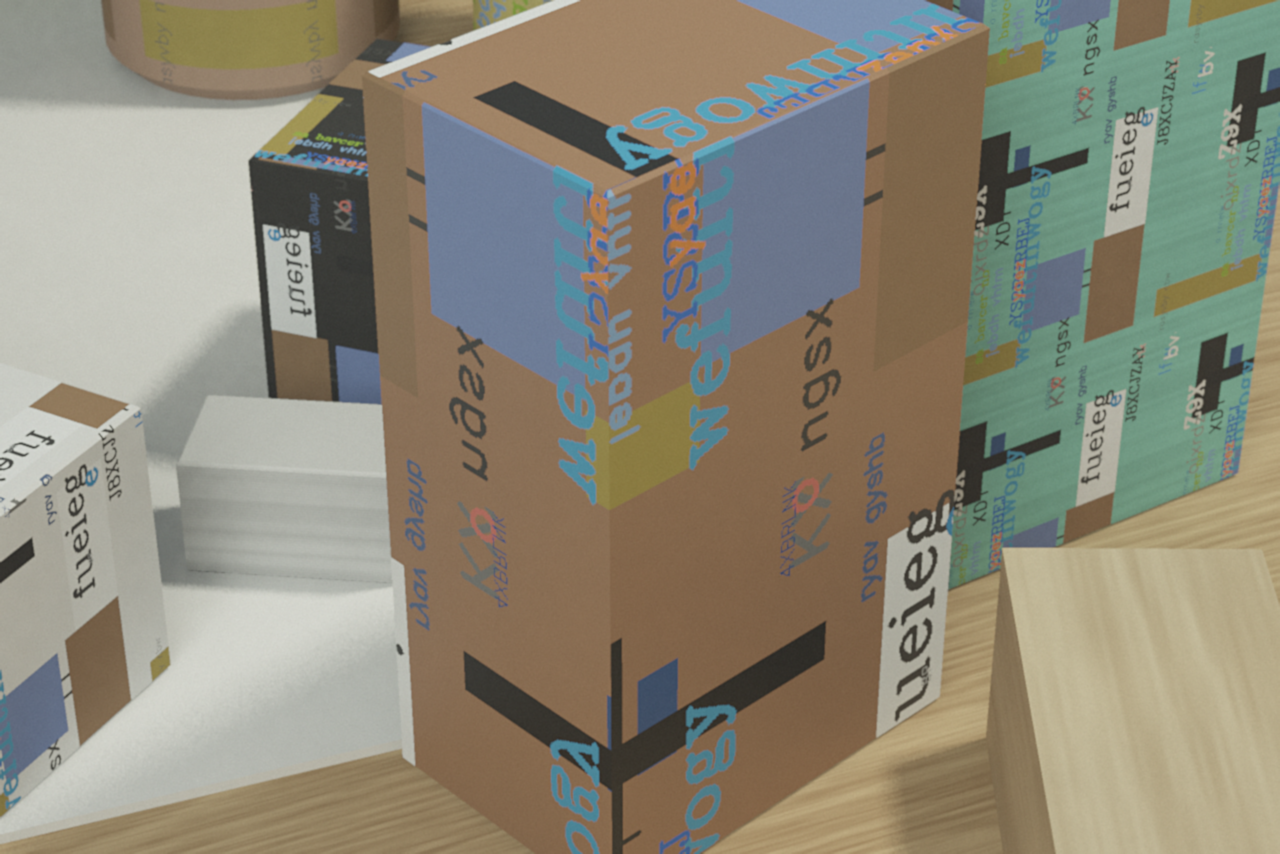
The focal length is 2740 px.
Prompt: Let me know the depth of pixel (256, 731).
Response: About 21.7 in

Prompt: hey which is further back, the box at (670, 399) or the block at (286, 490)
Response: The block

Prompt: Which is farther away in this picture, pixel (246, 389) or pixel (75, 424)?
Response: Pixel (246, 389)

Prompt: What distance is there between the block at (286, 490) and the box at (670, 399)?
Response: About 5.8 in

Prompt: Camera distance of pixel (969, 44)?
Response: About 18.9 in

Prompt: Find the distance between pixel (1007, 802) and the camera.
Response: About 20.4 in

